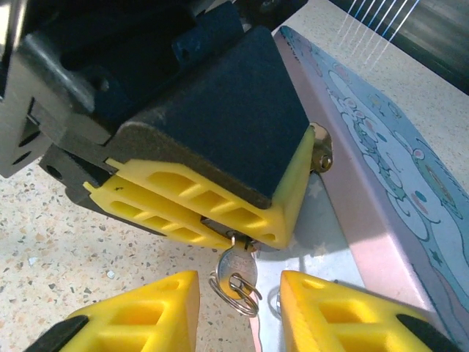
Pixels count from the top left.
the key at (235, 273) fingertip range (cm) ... 0.8
